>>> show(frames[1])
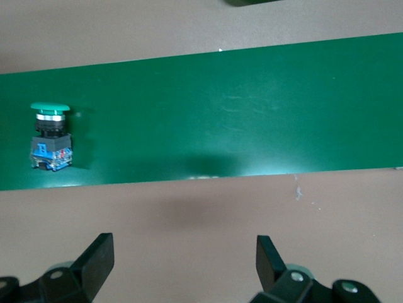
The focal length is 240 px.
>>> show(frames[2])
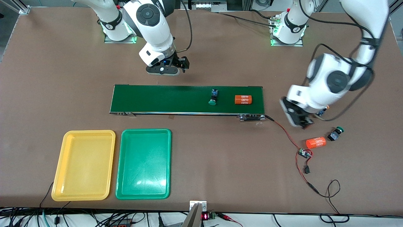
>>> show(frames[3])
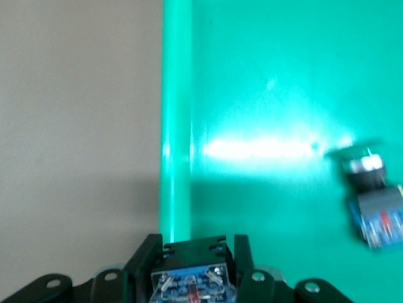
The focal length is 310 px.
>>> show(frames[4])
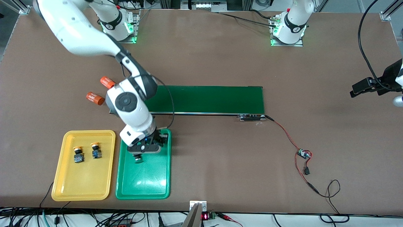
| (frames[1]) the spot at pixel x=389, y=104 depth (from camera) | 271 millimeters |
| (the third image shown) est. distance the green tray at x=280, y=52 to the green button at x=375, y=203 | 144 millimeters |
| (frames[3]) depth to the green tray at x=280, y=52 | 262 millimeters |
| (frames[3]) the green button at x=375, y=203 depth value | 218 millimeters |
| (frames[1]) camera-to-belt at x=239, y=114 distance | 286 millimeters |
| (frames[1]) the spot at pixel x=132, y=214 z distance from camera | 398 millimeters |
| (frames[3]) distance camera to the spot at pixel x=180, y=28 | 260 millimeters |
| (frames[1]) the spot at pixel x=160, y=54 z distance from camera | 347 millimeters |
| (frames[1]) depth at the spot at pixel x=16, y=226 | 418 millimeters |
